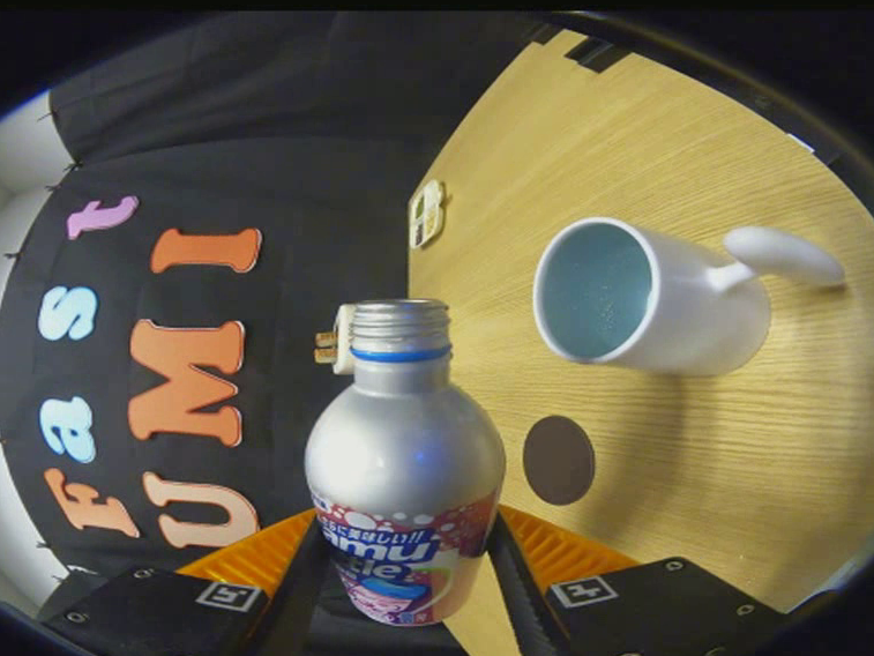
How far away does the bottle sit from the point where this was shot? 9.5cm.
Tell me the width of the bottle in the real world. 6.0cm.
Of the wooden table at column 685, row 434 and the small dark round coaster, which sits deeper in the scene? The small dark round coaster.
